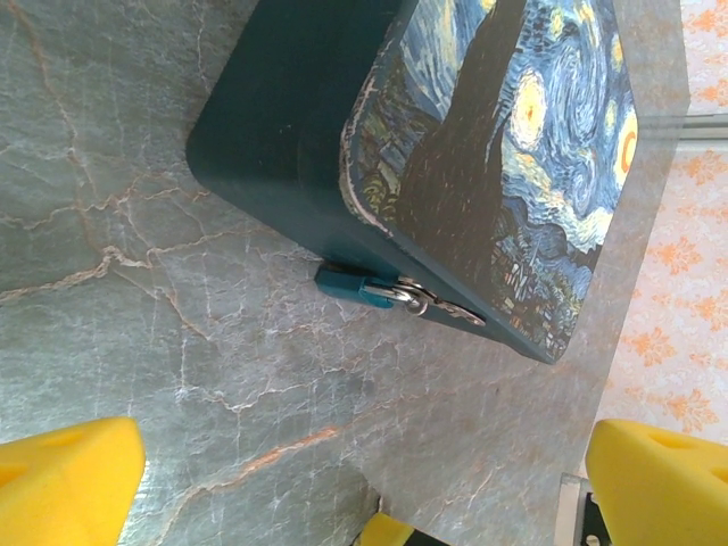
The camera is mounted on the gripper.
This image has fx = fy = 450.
> quick check: the padlock seen at (347, 282) or the spot at pixel (410, 487) closer to cam?
1: the padlock seen at (347, 282)
2: the spot at pixel (410, 487)
1
> Work out how far the padlock seen at (347, 282) is from the spot at pixel (701, 487).
1: 3.3 cm
2: 6.4 cm
3: 12.8 cm
4: 25.3 cm
3
> hey which is further back, the spot at pixel (581, 242) or the spot at pixel (370, 16)
1: the spot at pixel (370, 16)
2: the spot at pixel (581, 242)
2
